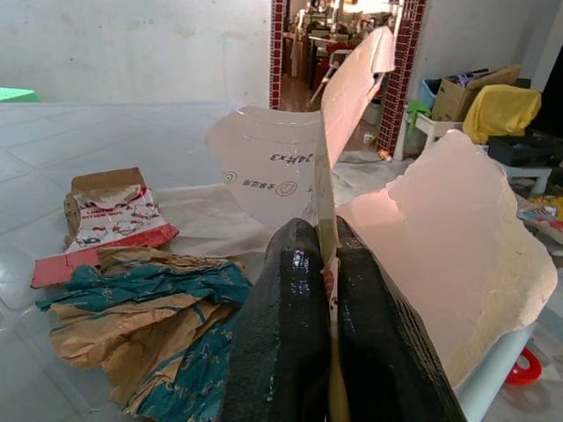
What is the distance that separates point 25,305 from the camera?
25.5 centimetres

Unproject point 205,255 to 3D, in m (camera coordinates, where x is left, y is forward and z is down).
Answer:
(0.062, 0.289, 0.038)

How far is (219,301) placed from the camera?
232mm

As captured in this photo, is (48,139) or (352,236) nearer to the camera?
(352,236)

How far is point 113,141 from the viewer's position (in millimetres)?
574

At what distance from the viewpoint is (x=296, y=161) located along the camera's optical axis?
148mm

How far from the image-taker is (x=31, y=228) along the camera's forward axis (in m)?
0.340

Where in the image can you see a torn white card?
(440, 228)

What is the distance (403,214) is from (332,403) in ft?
0.284

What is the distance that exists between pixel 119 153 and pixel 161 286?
36.2 centimetres

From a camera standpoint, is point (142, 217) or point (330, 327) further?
point (142, 217)

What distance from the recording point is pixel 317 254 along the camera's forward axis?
0.074 metres

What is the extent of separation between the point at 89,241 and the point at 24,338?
0.328ft

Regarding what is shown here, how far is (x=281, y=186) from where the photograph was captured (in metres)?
0.147

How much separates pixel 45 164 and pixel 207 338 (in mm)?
403

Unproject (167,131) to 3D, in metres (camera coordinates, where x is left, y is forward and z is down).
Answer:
(0.202, 0.632, -0.135)

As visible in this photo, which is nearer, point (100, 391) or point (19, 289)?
point (100, 391)

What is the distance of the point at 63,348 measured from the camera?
188 mm
